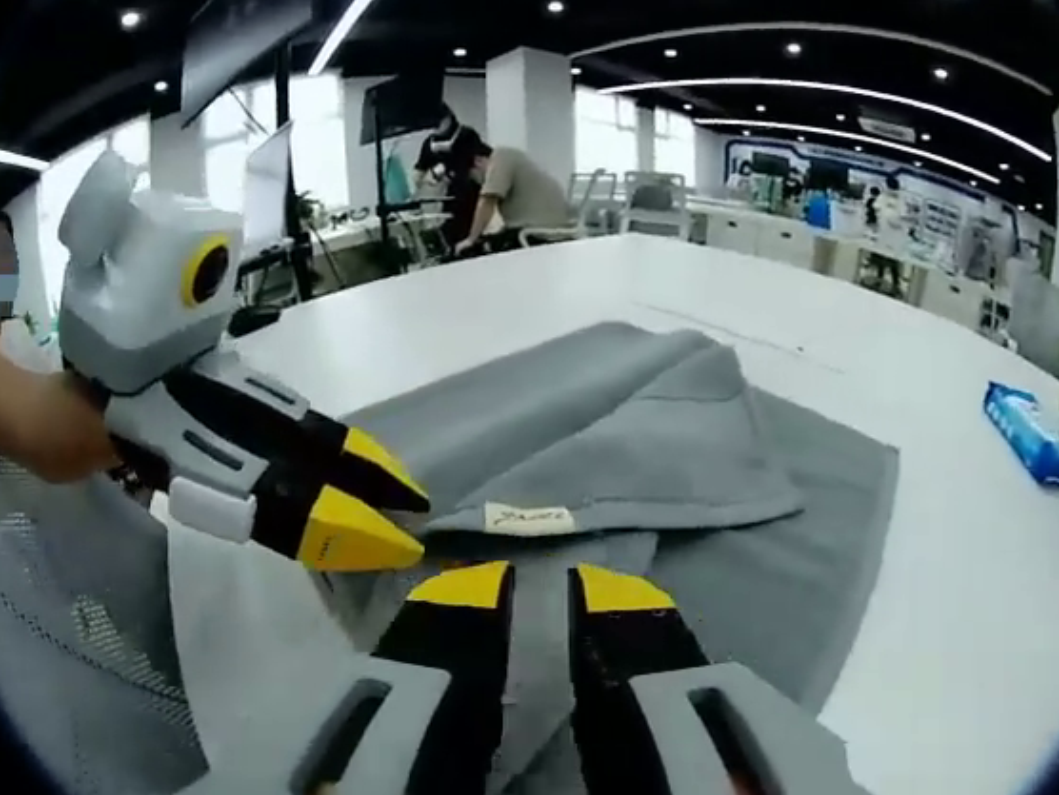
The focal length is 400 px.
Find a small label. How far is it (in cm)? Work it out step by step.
Position in the image: (501, 519)
Edges: (483, 518), (575, 524)
Size in pixels = √((575 - 483)² + (524 - 518)²) = 92 px
Real size ≈ 4.2 cm
Distance = focal length · real size / size in pixels = 400 · 4.2 / 92 = 18.3 cm
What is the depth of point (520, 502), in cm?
19.1
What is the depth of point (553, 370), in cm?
34.6
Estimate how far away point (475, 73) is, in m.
3.587
